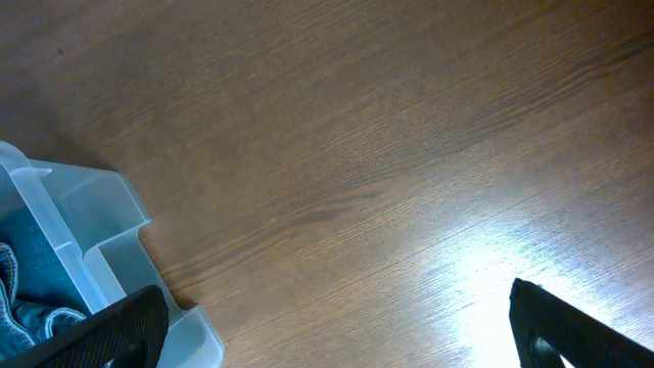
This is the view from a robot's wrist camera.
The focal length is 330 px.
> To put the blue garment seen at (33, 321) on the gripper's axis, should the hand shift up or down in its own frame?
Down
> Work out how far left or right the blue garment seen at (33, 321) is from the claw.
Left: 30.3 cm
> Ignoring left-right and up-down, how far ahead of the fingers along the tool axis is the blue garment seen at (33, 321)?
17.7 cm
